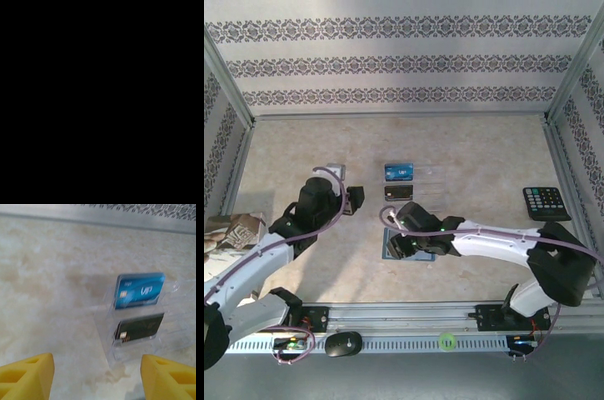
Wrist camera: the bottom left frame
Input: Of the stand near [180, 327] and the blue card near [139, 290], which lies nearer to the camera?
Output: The blue card
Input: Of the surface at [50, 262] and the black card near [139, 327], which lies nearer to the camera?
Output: The black card near [139, 327]
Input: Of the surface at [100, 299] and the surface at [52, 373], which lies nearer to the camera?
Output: The surface at [52, 373]
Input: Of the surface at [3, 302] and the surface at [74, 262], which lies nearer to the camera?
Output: The surface at [3, 302]
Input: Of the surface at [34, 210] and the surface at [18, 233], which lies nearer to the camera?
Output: The surface at [18, 233]
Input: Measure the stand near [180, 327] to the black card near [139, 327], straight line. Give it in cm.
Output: ~16.2 centimetres
